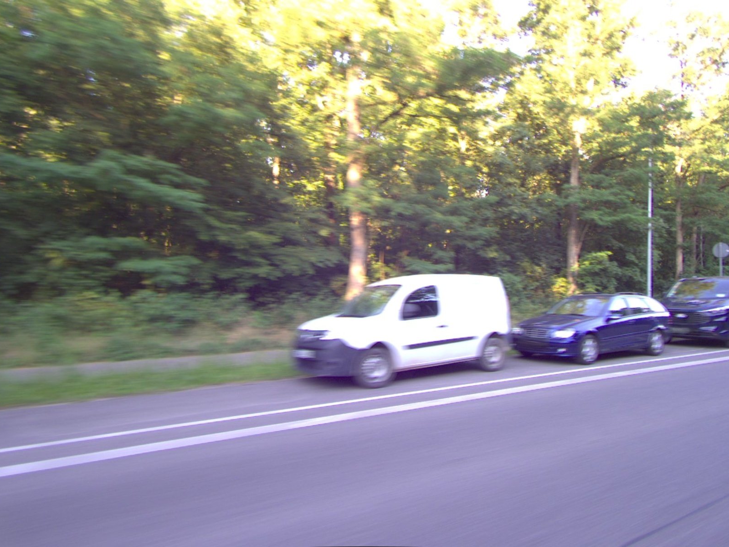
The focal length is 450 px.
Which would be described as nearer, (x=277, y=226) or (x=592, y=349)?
(x=592, y=349)

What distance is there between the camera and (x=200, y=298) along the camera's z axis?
12.6 m

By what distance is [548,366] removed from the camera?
28.6 feet

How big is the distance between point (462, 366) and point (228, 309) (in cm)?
701

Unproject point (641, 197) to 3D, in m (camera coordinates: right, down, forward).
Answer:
(15.32, -4.03, 24.71)

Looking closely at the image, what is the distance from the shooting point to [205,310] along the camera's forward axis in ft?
39.8

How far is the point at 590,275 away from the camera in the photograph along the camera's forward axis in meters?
22.1

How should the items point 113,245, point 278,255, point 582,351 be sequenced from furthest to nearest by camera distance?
point 278,255
point 113,245
point 582,351

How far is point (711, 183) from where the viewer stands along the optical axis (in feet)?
93.4

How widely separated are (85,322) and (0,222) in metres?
2.86

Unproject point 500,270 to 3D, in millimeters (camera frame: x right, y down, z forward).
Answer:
(6139, -138, 20223)

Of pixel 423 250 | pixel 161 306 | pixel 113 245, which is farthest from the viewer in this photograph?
pixel 423 250

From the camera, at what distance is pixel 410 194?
53.3 feet

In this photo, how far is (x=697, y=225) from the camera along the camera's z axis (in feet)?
96.2

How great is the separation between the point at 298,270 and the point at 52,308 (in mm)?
7471

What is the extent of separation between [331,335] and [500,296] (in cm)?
373

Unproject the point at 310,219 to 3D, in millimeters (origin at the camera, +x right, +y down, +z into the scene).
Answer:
(-2071, -1954, 17060)

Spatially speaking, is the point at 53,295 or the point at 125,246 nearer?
the point at 53,295

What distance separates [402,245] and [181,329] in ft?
31.8

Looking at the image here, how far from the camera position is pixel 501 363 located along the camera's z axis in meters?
9.12

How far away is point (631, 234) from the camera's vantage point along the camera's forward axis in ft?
77.4

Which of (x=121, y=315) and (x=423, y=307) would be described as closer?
(x=423, y=307)

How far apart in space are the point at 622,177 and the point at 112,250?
21234 millimetres
